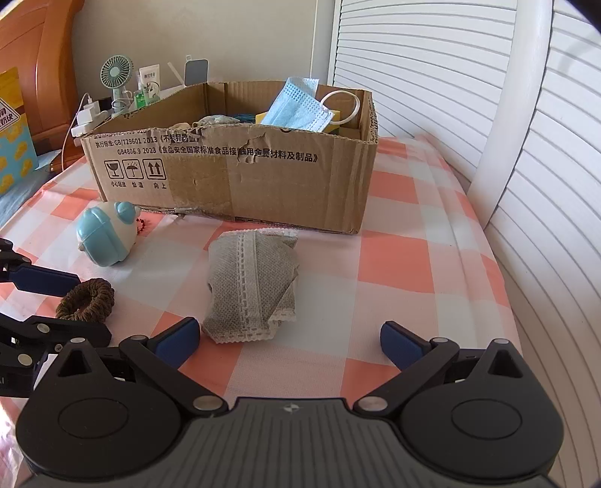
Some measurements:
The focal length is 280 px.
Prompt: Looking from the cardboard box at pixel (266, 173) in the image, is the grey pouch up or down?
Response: down

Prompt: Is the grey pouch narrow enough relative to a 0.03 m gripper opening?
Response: no

